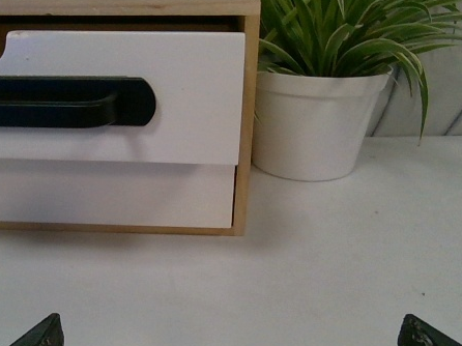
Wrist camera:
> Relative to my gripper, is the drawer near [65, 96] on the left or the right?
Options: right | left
left
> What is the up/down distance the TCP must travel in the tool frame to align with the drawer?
Up by 1.6 centimeters
